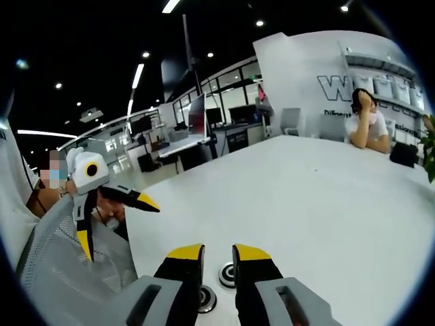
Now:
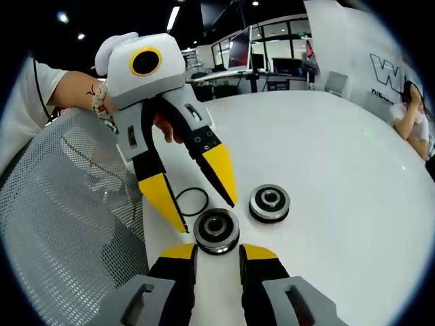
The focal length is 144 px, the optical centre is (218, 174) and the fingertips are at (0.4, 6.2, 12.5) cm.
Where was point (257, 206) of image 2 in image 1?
[225, 279]
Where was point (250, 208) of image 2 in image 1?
[220, 281]
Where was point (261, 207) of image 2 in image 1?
[227, 279]
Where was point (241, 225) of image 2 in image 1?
[216, 292]
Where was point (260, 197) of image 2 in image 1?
[225, 273]
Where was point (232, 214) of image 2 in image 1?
[208, 287]
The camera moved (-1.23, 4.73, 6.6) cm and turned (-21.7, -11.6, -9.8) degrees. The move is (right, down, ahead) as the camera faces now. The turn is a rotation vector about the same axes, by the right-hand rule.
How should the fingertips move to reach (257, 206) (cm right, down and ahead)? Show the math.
Same point in image 1: (225, 279)
Lens distortion: too large to triangulate
Depth by eye ≈ 13.4 cm
Right of the camera ≈ 3.8 cm
Down from the camera ≈ 3.1 cm
Offset = (right, down, depth) - fingertips = (3.8, 3.1, 13.4) - (0.4, 6.2, 12.5) = (3.4, -3.1, 0.9) cm
Would closing now pinch that exact spot? no
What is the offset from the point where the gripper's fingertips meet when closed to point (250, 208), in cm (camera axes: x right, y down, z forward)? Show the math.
Same point in image 1: (220, 281)
Lens distortion: too large to triangulate
Depth by eye ≈ 14.0 cm
Right of the camera = (x - centre x) * depth / focal length = (250 - 218) * 14.0 / 144 = 3.1 cm
Down from the camera = (y - centre y) * depth / focal length = (208 - 174) * 14.0 / 144 = 3.3 cm
Offset = (right, down, depth) - fingertips = (3.1, 3.3, 14.0) - (0.4, 6.2, 12.5) = (2.7, -2.9, 1.5) cm
Would closing now pinch that exact spot? no
